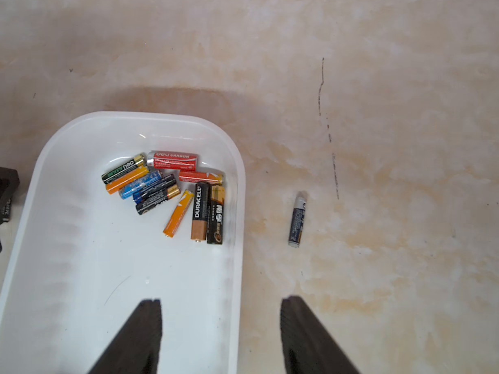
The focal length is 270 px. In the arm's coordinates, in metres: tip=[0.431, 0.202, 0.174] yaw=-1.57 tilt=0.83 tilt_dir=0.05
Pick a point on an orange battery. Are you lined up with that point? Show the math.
Orange battery: pixel (175, 221)
Going straight down, the gripper lands at: (228, 294)
Error right in the picture ≈ -0.049 m
Error up in the picture ≈ 0.058 m
Picture right, in the arm's axes = (cos(yaw), sin(yaw)) = (cos(-1.57), sin(-1.57)) = (0.001, -1.000)
Picture up, in the arm's axes = (-sin(yaw), cos(yaw)) = (1.000, 0.001)
Move = error right * picture right + error up * picture up = -0.049 * (0.001, -1.000) + 0.058 * (1.000, 0.001) = (0.058, 0.049) m
Goal = tip + move = (0.431, 0.202) + (0.058, 0.049) = (0.489, 0.251) m
Length of the move = sqrt(0.058^2 + 0.049^2) = 0.076 m
Lined up (within 0.02 m)? 0.076 >= 0.02, so no
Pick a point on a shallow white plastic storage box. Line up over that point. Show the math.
Shallow white plastic storage box: pixel (96, 258)
Going straight down, the gripper lands at: (228, 294)
Error right in the picture ≈ -0.122 m
Error up in the picture ≈ 0.027 m
Picture right, in the arm's axes = (cos(yaw), sin(yaw)) = (cos(-1.57), sin(-1.57)) = (0.001, -1.000)
Picture up, in the arm's axes = (-sin(yaw), cos(yaw)) = (1.000, 0.001)
Move = error right * picture right + error up * picture up = -0.122 * (0.001, -1.000) + 0.027 * (1.000, 0.001) = (0.027, 0.122) m
Goal = tip + move = (0.431, 0.202) + (0.027, 0.122) = (0.458, 0.324) m
Length of the move = sqrt(0.027^2 + 0.122^2) = 0.125 m
Lined up already (within 0.02 m)? 0.125 >= 0.02, so no
